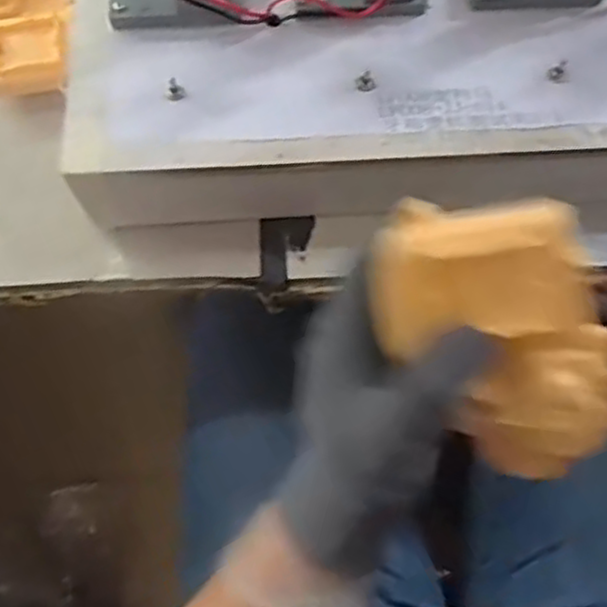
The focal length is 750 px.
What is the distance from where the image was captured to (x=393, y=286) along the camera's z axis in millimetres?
268

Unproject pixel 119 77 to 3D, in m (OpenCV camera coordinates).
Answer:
(-0.094, -0.117, 0.366)

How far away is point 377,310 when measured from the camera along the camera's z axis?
27.7 cm

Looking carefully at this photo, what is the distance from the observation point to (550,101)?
0.37 meters

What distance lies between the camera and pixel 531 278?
0.820 ft

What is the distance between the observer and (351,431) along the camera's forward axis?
284mm

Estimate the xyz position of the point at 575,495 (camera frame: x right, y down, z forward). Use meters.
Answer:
(0.188, 0.128, 0.548)

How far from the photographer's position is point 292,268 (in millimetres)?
418

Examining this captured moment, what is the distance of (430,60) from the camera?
0.37m

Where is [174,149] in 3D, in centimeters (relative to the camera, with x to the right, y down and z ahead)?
(-6.4, -7.8, 36.1)

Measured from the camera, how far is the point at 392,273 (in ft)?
0.87

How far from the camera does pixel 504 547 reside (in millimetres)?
551
